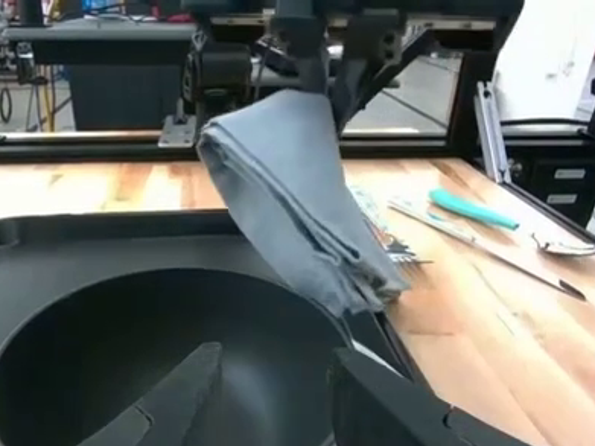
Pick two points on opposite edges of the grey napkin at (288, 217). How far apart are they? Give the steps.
Actual size ≈ 6.6 cm
Edges: (247, 235), (349, 191)
Size in pixels = sqrt((349 - 247)^2 + (235 - 191)^2) = 111 px
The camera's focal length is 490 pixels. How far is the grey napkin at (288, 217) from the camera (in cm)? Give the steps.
Depth = focal length * actual size / size in pixels = 490 * 6.6 / 111 = 29.1 cm
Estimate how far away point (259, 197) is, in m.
0.289
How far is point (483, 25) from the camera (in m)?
0.270
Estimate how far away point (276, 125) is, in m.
0.282
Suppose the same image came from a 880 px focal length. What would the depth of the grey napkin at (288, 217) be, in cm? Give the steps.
Depth = focal length * actual size / size in pixels = 880 * 6.6 / 111 = 52.3 cm
